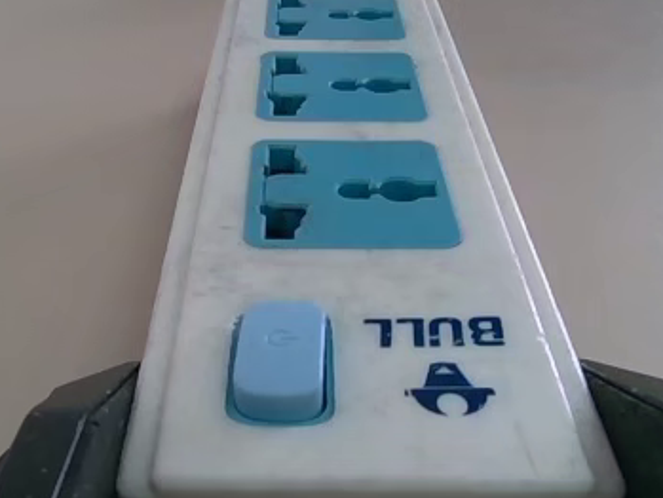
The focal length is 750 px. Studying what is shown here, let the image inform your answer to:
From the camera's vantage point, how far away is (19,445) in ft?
0.233

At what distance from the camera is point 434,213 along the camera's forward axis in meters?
0.120

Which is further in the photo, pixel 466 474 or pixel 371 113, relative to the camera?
pixel 371 113

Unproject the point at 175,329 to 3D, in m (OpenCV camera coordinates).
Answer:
(-0.020, 0.011, 0.097)

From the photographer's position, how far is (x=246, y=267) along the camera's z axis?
0.351 feet

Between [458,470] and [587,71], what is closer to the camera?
[458,470]

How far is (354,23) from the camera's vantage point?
0.619 ft

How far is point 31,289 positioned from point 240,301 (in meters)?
0.070

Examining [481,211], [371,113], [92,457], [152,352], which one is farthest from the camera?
[371,113]

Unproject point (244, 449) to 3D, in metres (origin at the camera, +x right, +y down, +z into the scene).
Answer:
(-0.010, 0.022, 0.080)

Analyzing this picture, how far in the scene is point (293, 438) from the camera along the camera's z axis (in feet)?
0.270

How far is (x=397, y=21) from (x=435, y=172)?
7.3 centimetres

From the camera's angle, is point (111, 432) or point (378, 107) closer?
point (111, 432)

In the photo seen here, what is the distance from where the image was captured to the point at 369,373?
0.298 ft

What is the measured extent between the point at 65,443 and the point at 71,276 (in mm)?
88

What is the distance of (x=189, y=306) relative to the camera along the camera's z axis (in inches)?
3.93

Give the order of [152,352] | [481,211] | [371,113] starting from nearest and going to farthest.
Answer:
[152,352]
[481,211]
[371,113]

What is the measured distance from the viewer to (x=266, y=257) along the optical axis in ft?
0.358

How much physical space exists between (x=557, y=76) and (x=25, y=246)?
166mm

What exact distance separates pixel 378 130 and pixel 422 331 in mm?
57

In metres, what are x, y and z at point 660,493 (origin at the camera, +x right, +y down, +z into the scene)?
(0.033, 0.025, 0.075)

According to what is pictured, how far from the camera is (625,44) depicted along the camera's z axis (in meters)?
0.263

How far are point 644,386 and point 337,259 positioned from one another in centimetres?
4.4
